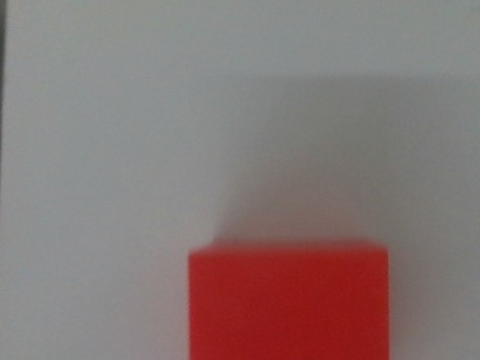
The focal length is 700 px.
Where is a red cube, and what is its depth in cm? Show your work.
Pixel: (289, 349)
Edges: (190, 349), (389, 349)
Size in the image = 389 - 190 = 199 px
True size ~ 4.9 cm
Distance from the camera = focal length * true size / size in the image = 700 * 4.9 / 199 = 17.2 cm
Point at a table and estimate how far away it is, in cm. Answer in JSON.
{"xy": [101, 239], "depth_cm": 23.4}
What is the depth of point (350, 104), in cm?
22.8
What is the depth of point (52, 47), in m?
0.236
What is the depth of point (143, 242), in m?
0.233
